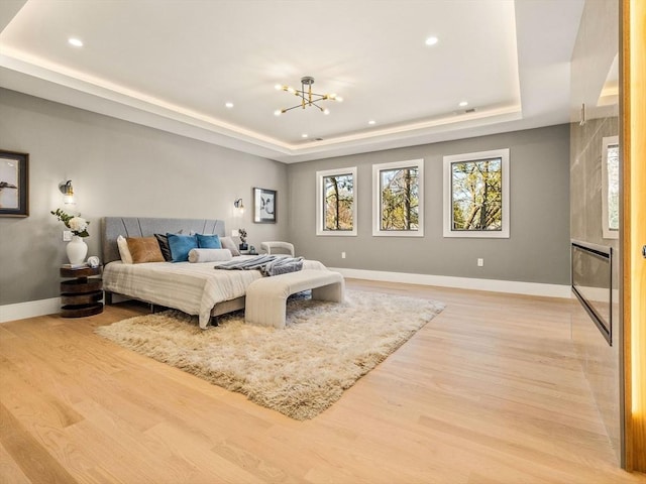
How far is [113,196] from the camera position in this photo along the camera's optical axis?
4.52 m

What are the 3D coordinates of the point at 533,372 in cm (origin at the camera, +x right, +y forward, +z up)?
(152, 233, -94)

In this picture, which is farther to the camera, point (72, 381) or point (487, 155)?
point (487, 155)

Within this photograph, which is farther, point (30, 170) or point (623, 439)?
point (30, 170)

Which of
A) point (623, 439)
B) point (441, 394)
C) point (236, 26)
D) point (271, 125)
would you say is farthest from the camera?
point (271, 125)

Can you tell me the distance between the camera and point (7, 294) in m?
3.63

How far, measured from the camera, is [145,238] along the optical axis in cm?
453

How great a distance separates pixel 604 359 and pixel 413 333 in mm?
1605

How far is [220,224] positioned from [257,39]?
354 cm

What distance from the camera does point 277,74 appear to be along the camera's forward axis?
12.1 feet

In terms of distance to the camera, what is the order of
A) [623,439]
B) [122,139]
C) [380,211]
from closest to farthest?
[623,439] < [122,139] < [380,211]

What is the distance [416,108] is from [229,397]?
4.45 metres

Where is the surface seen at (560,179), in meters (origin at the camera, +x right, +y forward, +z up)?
(3.53, 4.81, 0.92)

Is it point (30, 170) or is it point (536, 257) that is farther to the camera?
point (536, 257)

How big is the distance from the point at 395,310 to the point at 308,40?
3.06 m

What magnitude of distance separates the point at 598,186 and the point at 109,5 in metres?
3.68

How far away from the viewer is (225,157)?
6133mm

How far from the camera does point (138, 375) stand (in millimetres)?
2275

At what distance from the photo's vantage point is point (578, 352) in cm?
255

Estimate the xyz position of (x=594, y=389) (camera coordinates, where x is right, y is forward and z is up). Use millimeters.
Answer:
(1643, 1961, -897)

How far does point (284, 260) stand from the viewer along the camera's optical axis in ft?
13.9

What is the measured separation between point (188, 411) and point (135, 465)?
1.40 ft

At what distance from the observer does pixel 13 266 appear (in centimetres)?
367
